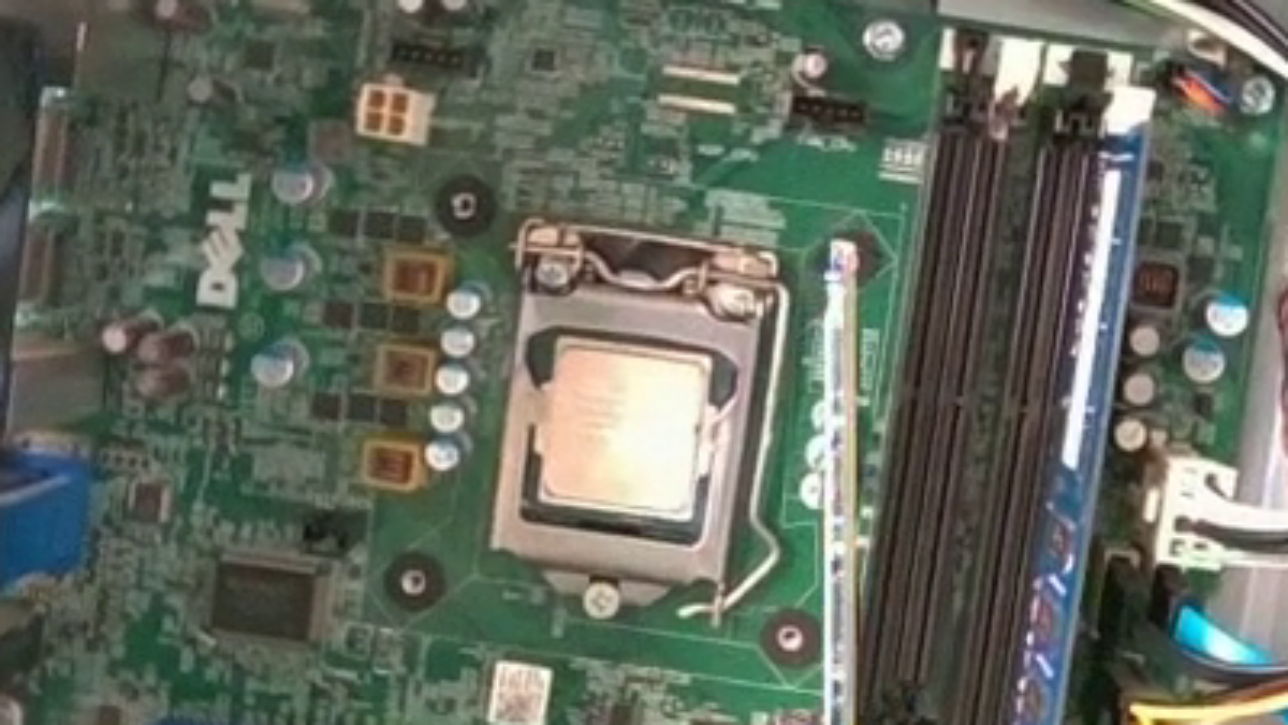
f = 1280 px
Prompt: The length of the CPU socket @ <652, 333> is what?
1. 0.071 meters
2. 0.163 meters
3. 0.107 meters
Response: 1. 0.071 meters

